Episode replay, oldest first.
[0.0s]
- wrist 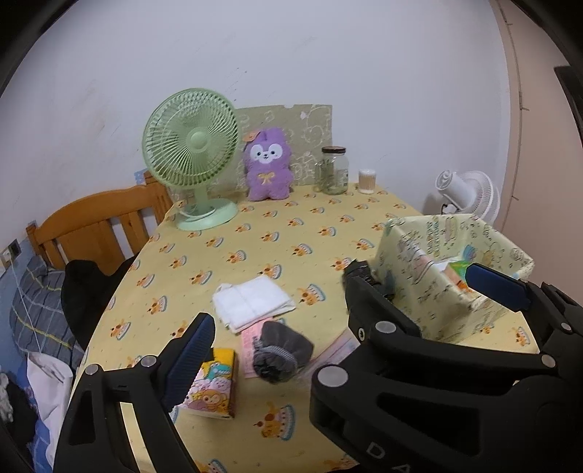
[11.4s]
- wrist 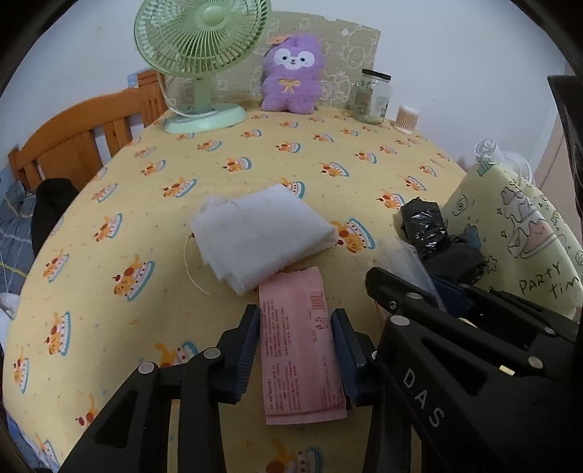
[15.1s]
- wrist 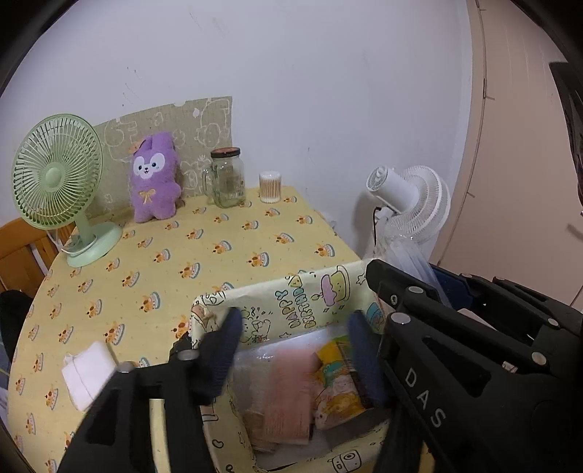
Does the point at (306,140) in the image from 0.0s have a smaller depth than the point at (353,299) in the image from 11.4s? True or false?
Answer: False.
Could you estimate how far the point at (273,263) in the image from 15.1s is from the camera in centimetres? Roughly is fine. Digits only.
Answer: 37
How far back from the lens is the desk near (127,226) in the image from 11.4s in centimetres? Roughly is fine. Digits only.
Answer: 17
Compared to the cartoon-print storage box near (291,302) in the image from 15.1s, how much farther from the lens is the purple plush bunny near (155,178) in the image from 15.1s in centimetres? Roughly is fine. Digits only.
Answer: 23
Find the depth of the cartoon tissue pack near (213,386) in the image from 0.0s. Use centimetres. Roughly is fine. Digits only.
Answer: 17
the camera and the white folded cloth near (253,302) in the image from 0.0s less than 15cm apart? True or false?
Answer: False.
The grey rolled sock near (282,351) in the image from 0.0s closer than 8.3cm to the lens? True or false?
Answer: False.
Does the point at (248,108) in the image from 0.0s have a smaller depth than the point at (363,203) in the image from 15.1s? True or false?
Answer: True.
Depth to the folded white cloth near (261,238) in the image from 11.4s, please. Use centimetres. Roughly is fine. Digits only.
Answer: 14
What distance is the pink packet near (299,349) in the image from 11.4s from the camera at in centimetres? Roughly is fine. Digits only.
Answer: 10
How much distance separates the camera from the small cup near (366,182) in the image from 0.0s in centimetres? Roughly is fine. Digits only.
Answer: 64
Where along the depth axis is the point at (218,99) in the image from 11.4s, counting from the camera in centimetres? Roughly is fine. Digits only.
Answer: 47
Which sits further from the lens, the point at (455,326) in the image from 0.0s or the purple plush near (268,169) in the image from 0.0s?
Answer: purple plush near (268,169) in the image from 0.0s
